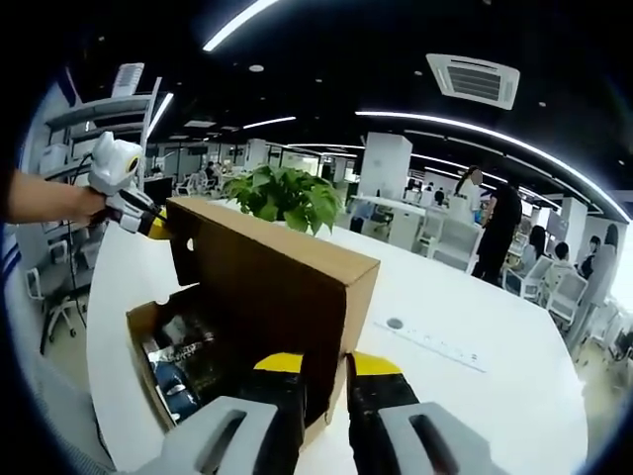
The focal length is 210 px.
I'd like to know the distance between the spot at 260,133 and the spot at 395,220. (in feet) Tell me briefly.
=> I'd say 17 feet.
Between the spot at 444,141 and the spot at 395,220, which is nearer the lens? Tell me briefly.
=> That's the spot at 395,220.
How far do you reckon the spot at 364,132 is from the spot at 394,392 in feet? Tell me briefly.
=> About 20 feet, straight-line.
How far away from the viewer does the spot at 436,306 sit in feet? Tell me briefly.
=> Estimated at 2 feet.
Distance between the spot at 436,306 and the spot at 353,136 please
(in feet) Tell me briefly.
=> About 19 feet.
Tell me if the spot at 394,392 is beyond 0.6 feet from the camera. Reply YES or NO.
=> NO
